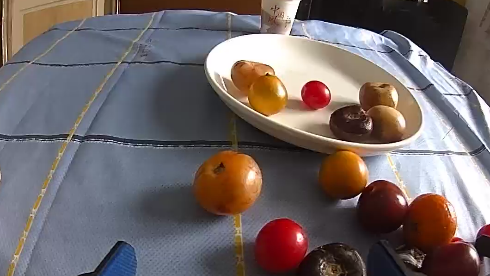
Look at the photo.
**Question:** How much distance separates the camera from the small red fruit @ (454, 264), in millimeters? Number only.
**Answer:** 126

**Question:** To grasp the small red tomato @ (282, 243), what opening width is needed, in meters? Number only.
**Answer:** 0.03

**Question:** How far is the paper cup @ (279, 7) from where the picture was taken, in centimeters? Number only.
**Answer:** 43

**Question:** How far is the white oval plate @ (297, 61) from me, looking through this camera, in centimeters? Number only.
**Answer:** 39

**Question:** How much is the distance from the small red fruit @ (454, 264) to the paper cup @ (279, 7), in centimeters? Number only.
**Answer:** 45

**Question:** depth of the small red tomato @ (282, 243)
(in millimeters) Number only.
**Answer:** 158

